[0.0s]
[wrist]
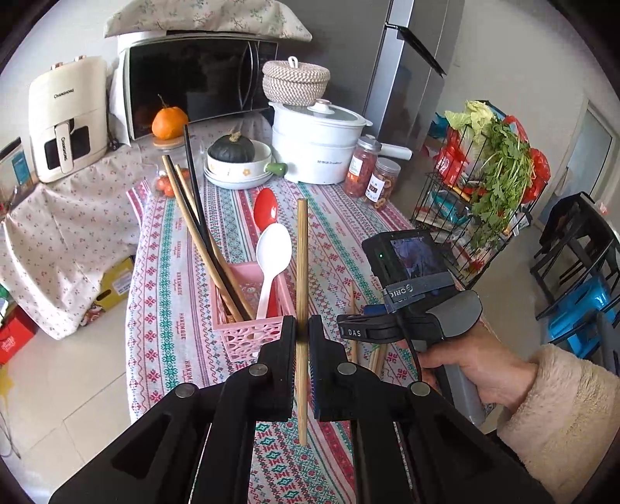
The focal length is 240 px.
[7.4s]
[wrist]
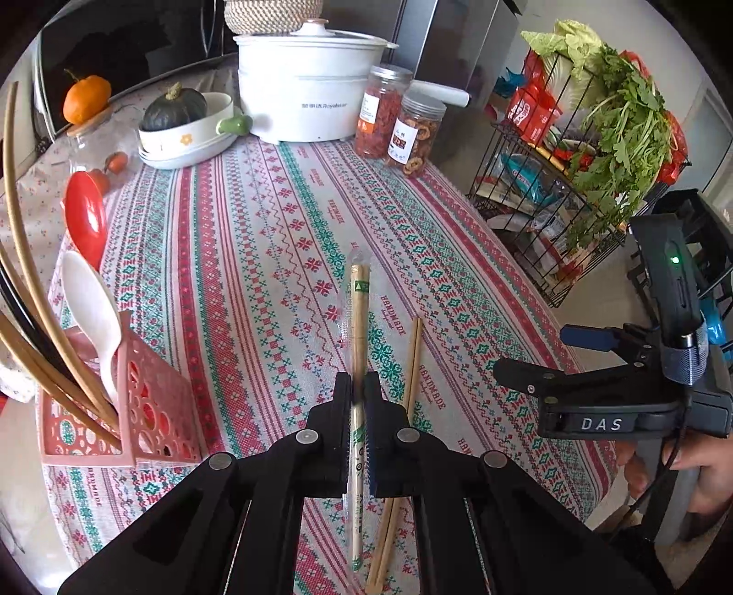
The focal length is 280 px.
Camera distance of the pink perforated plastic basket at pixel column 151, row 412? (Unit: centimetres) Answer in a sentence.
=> The depth is 11.5 centimetres.
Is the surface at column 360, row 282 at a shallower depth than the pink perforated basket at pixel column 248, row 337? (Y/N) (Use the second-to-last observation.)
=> N
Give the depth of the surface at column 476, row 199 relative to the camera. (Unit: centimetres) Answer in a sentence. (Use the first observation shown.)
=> Its depth is about 43.8 centimetres.
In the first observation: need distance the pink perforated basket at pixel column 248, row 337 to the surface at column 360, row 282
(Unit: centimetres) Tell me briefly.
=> About 22.6 centimetres.
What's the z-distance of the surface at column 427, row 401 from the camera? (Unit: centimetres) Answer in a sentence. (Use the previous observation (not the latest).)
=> The depth is 5.7 centimetres.
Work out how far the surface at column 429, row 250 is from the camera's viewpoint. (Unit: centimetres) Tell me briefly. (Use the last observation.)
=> 30.3 centimetres from the camera.
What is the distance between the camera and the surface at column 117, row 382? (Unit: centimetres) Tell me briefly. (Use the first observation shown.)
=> 43.1 centimetres or so.
